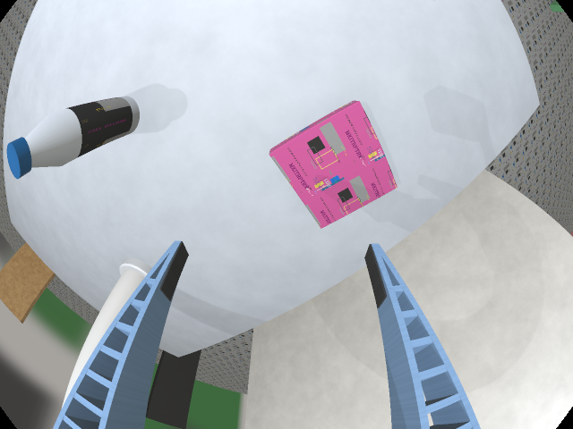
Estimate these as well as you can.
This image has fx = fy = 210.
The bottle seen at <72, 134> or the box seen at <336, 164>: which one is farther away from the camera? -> The box.
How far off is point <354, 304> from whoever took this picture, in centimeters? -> About 67.0 cm.
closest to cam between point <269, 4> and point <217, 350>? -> Point <269, 4>.
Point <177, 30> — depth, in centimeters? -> About 15.1 cm.
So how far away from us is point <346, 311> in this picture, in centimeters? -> About 67.7 cm.
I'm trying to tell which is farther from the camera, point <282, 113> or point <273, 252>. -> Point <273, 252>.
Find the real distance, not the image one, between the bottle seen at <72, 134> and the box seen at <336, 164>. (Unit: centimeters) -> About 25.6 cm.
